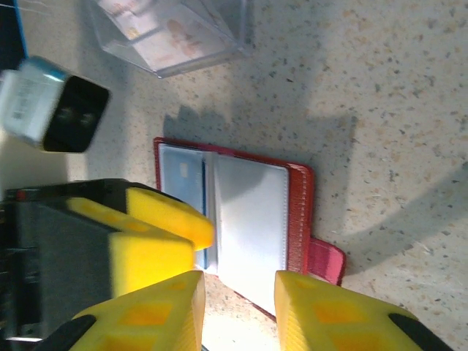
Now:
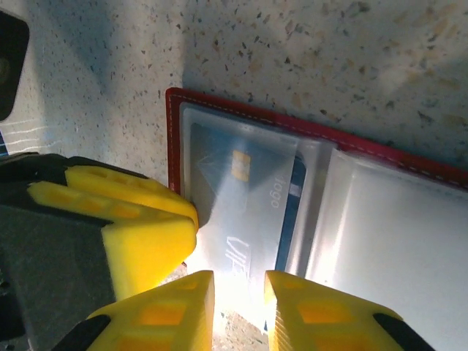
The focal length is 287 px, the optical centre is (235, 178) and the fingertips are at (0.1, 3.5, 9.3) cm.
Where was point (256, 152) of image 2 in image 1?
[188, 161]
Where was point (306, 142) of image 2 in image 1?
[206, 153]
